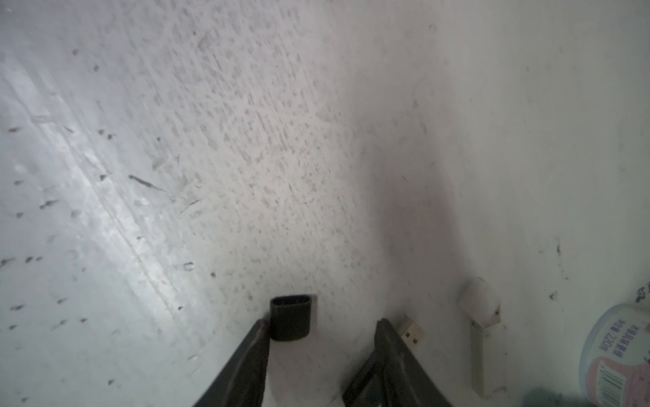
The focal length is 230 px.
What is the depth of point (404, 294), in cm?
11.6
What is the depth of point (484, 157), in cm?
12.0
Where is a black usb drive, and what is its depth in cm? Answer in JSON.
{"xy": [411, 332], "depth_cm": 11.5}
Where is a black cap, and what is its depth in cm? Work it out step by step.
Pixel: (290, 319)
Edge pixels: (270, 317), (310, 317)
Size in pixels = 310 - 270 = 40 px
Actual size ~ 1.7 cm
Distance = focal length * actual size / size in pixels = 230 * 1.7 / 40 = 9.8 cm
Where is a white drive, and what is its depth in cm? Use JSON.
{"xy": [483, 360], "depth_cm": 12.7}
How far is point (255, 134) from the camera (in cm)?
8.8
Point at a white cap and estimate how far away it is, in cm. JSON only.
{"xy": [480, 296], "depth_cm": 12.5}
